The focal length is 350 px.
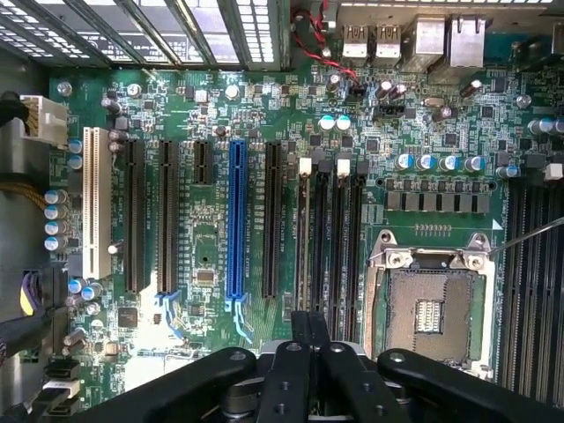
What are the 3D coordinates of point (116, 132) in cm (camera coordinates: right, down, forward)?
(-9.3, -4.7, 19.6)

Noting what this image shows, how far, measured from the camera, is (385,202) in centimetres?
20.3

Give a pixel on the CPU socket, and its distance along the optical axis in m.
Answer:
[428,304], 0.206 m

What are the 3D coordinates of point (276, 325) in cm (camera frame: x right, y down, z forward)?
(-0.3, 6.7, 21.0)

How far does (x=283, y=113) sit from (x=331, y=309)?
12.0 cm

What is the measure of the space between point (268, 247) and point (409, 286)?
8.7cm

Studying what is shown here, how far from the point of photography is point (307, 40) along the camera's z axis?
188 mm

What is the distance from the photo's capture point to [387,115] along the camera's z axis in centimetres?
19.7

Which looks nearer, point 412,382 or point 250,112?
point 412,382

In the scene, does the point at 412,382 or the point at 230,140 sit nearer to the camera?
the point at 412,382

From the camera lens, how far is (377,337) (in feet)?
0.681

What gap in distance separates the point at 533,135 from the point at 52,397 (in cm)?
32.0

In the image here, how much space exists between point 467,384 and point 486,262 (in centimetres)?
14.0

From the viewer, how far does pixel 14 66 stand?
0.188 meters

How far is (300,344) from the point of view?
11.2 cm

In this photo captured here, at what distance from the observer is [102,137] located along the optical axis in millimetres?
194

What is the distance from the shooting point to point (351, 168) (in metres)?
0.202
